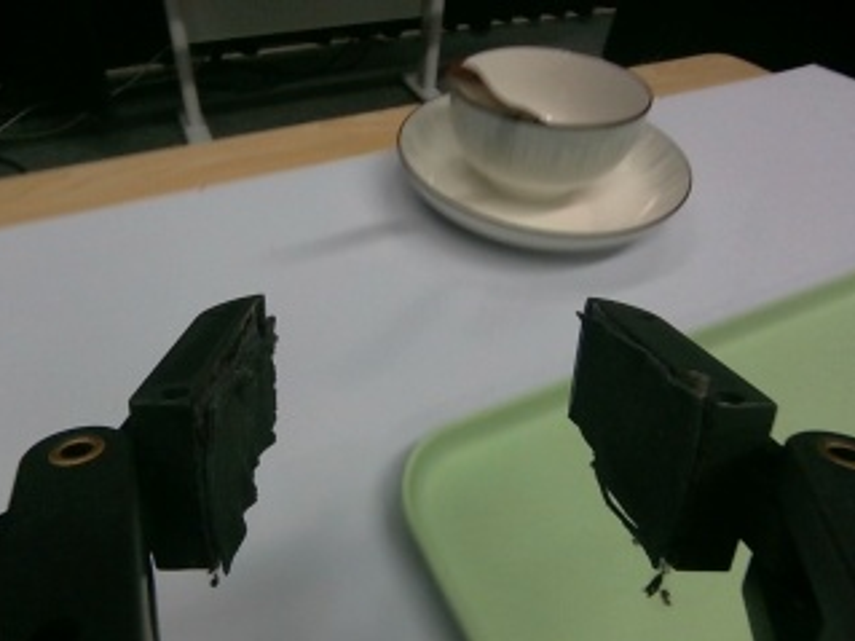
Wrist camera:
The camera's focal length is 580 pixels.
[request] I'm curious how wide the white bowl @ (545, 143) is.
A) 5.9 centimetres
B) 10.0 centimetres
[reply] B
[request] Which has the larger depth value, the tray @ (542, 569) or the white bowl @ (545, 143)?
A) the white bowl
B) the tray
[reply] A
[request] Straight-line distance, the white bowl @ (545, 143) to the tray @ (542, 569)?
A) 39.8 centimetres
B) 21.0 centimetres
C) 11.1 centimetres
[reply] B
